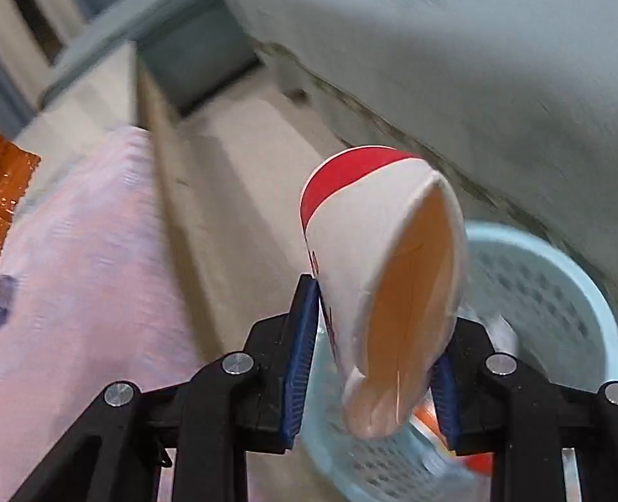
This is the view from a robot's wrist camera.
Q1. Find the depth of the light blue trash basket at (555, 296). (in meters) Reply in plain English.
A1. The camera depth at the light blue trash basket at (555, 296) is 0.314 metres.

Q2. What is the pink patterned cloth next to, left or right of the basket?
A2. It is left of the basket.

Q3. What depth does the camera see the surface at (484, 501) at, in meters? Reply in plain English.
A3. The z-distance from the camera to the surface at (484, 501) is 0.256 metres.

Q4. The surface at (546, 301) — depth, in meters? Reply in plain English.
A4. The distance between the camera and the surface at (546, 301) comes out to 0.332 metres.

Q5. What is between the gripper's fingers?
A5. It is a crumpled paper cup, white and red outside with a tan inside.

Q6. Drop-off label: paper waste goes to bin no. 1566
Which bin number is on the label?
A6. The label says bin no. 1566.

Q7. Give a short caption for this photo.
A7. Robot gripper dropping off trash

Q8. Tell me whether the surface at (242, 215) is closer to the camera than the surface at (447, 97). Yes or no?
A8. No

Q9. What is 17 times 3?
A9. It is 51.

